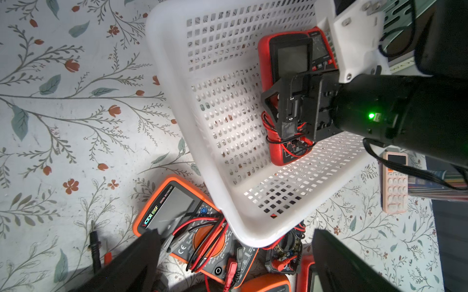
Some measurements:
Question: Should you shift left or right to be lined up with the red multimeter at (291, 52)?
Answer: right

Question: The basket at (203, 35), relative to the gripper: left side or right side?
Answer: left

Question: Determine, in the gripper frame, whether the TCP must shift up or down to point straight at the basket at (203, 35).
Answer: up

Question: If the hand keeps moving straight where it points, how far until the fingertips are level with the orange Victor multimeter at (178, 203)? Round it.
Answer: 4 inches

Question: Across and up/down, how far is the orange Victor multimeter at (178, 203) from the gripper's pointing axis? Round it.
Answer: left: 3 inches, down: 3 inches

